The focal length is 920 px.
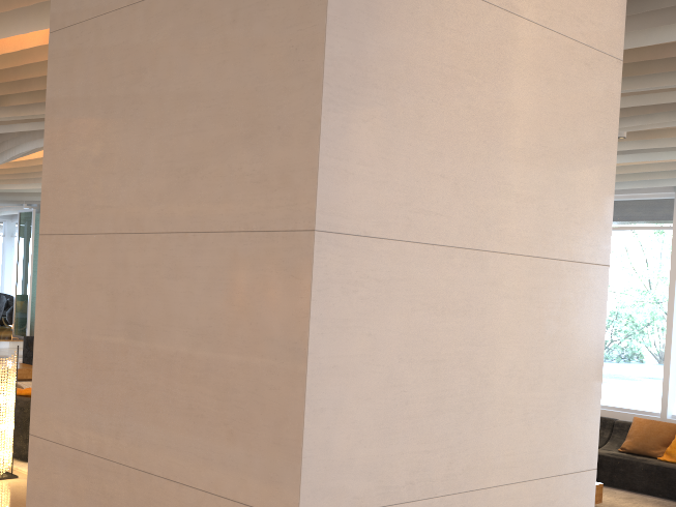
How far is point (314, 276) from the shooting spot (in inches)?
77.2

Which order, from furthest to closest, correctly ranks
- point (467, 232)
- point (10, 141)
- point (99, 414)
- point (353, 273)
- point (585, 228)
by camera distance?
point (10, 141), point (585, 228), point (99, 414), point (467, 232), point (353, 273)

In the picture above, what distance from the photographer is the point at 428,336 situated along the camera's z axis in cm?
223

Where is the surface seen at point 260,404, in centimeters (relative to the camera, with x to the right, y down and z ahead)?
(-17, 34, 204)

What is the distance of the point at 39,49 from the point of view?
8980 millimetres

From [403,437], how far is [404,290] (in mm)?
351

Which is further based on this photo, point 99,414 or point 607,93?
point 607,93

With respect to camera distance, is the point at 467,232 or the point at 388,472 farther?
the point at 467,232

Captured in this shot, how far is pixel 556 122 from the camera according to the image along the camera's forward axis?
8.57 feet

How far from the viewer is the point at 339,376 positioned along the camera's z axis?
6.61 feet

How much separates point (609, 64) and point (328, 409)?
4.83ft

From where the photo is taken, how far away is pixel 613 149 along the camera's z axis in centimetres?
284

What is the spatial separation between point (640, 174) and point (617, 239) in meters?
1.55

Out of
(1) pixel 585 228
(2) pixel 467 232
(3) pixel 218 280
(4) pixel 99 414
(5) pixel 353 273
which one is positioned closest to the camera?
(5) pixel 353 273

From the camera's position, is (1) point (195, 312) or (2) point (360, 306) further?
(1) point (195, 312)

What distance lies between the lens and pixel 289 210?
202cm

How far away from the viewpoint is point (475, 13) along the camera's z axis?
2.34 m

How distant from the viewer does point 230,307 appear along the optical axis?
2145mm

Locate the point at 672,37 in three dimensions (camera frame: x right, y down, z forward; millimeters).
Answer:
(2163, -1391, 6119)

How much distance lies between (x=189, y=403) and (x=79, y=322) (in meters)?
0.58

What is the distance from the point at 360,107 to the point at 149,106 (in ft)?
2.21

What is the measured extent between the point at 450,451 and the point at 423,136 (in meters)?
0.79

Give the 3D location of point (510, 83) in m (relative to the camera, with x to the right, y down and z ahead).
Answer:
(0.45, -0.44, 2.46)
